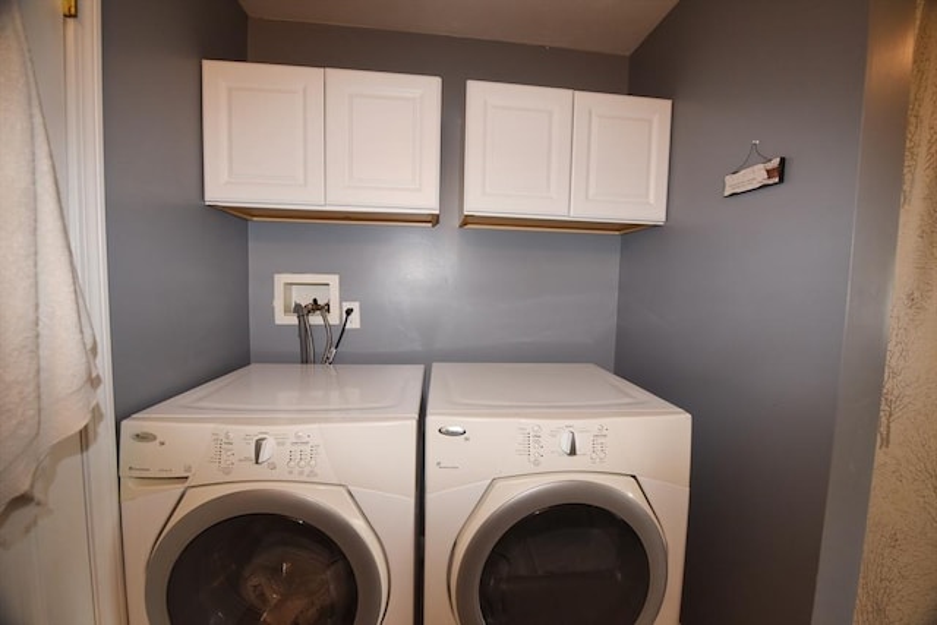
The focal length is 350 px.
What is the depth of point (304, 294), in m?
1.646
